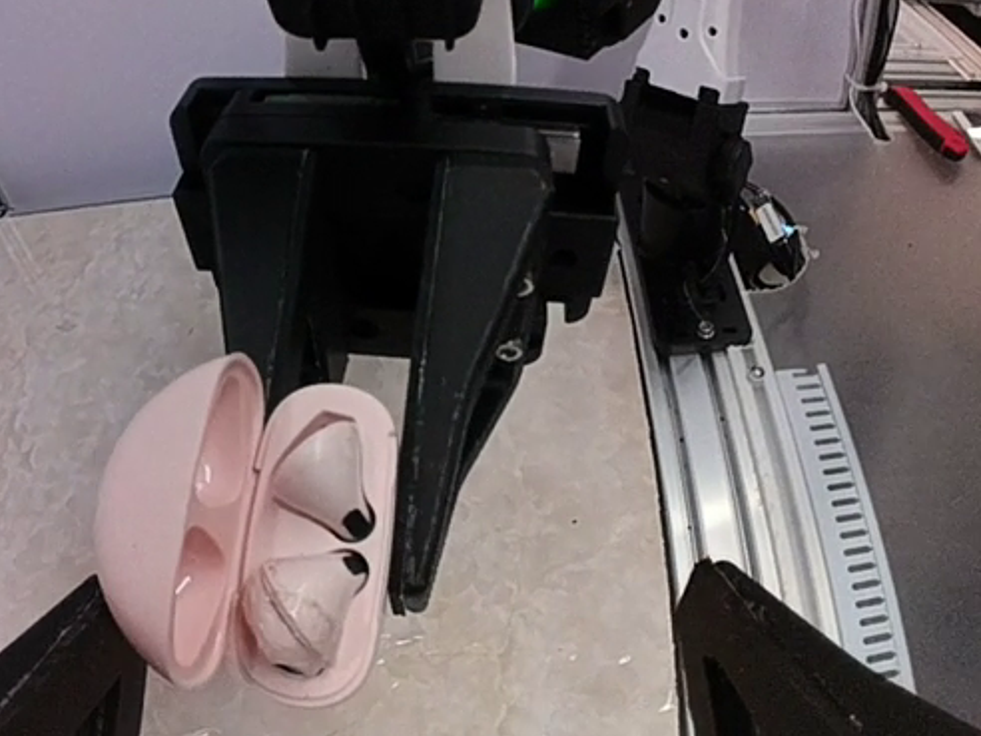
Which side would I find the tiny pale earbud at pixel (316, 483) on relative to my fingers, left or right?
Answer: Left, I think.
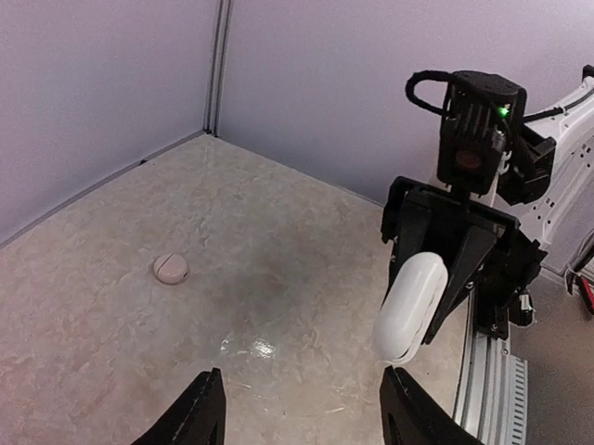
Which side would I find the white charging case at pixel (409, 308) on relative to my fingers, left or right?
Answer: Right, I think.
